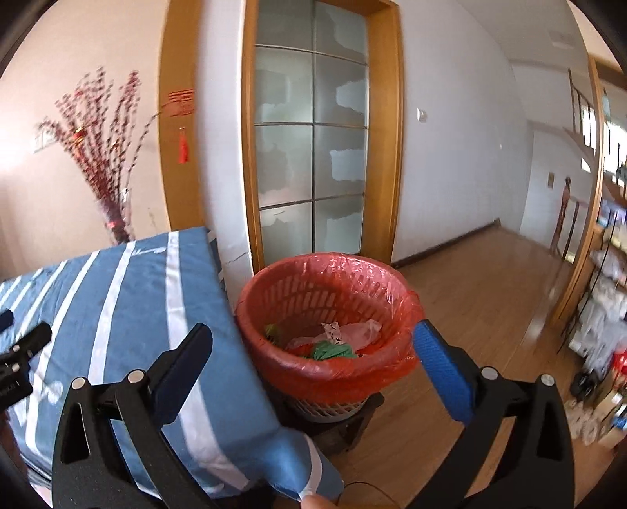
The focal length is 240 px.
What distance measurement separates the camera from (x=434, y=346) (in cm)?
8.7

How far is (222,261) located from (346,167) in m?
1.05

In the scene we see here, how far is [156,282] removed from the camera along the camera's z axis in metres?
0.37

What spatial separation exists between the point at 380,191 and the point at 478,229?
6.358ft

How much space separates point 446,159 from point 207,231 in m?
1.93

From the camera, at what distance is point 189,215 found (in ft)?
3.08

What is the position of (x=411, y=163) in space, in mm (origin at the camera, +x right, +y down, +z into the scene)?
(686, -642, 1507)

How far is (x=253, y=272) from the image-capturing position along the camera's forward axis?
4.014ft

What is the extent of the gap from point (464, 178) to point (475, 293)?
116.4 centimetres

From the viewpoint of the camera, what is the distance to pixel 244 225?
1.11 meters

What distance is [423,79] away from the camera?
1268 mm

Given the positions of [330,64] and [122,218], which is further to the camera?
[330,64]

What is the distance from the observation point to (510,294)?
4.898ft

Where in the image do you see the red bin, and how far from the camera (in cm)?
[386, 370], 26.2 cm

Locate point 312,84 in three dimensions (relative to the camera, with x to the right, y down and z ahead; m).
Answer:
(-0.005, -1.052, 1.229)

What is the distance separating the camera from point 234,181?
3.285ft

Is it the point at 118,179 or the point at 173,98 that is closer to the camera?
the point at 173,98

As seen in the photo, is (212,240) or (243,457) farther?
(212,240)

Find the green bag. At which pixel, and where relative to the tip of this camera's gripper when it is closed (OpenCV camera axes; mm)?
(331,349), offset (32, 129, 271)
